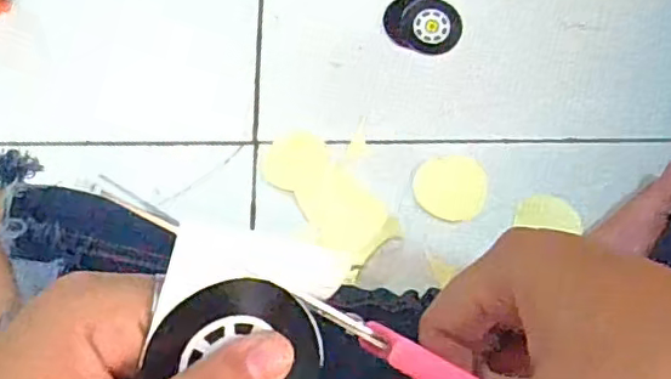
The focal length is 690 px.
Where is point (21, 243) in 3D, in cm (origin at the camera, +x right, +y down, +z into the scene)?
(-16.3, 2.8, 35.8)

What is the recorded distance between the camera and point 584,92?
51.5 centimetres

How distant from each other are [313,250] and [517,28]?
237 mm

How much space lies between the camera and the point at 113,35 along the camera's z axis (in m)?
0.557

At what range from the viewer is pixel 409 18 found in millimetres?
541

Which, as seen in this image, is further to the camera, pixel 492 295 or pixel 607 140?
pixel 607 140

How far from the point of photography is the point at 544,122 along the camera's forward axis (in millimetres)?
510

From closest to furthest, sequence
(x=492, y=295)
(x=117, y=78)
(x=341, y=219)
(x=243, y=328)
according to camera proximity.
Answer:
(x=243, y=328)
(x=492, y=295)
(x=341, y=219)
(x=117, y=78)

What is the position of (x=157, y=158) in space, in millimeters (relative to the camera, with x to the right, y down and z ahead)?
(-134, -23, 517)

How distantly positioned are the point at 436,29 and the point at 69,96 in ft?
0.969

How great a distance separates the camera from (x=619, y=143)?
503mm

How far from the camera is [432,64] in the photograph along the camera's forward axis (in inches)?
20.95

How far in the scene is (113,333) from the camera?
0.582ft

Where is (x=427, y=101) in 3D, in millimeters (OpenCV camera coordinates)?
(71, -67, 524)

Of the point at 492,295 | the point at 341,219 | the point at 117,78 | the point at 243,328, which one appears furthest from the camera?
the point at 117,78

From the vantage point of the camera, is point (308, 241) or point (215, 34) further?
point (215, 34)

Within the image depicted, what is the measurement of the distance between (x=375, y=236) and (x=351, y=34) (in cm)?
16.6

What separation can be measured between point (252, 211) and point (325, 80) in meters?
0.117

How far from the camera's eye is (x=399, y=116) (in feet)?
1.710

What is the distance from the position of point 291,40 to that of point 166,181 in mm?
148

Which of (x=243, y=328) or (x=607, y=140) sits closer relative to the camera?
(x=243, y=328)

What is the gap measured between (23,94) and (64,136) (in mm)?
54

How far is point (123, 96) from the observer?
54.4cm
